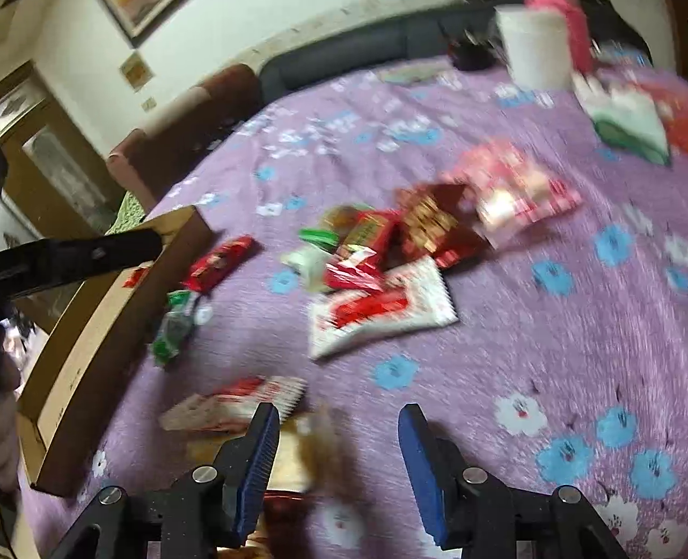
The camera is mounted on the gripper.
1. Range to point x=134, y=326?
9.4 in
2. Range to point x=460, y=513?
2.4 in
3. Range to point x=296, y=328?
7.3 in
